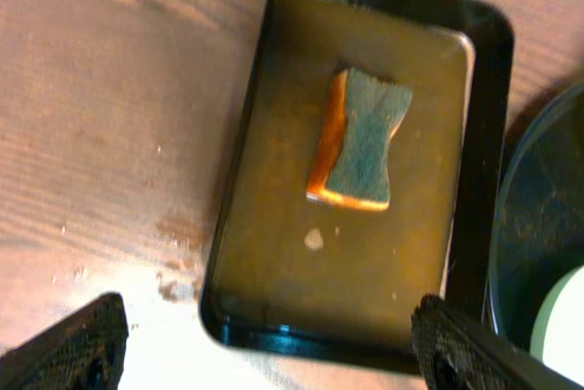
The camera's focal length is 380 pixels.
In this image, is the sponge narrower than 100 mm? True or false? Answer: true
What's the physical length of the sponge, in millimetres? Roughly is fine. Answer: close to 93 mm
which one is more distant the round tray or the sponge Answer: The round tray lies farther out.
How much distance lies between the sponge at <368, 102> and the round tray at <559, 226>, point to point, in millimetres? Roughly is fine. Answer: The distance is about 202 mm.
